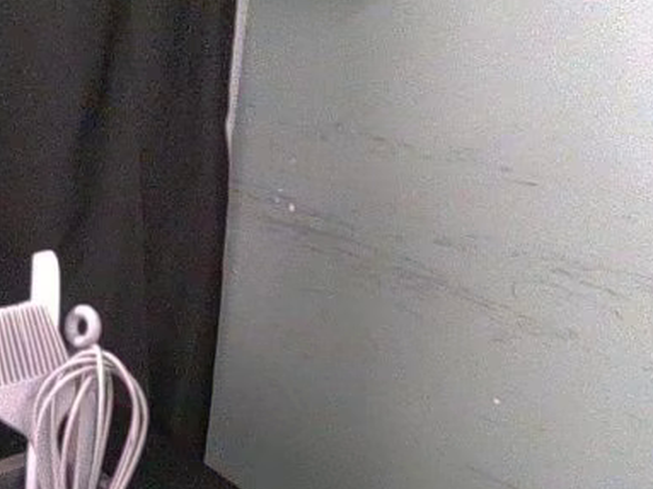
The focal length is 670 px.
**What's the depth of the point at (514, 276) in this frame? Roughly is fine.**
Maybe 73 cm.

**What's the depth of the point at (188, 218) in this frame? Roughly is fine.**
Maybe 93 cm.

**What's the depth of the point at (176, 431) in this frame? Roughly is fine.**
Maybe 101 cm.

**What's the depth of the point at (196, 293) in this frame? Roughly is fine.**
Maybe 95 cm.

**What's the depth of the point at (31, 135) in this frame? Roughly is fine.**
Maybe 80 cm.

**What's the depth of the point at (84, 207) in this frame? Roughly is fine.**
Maybe 87 cm.

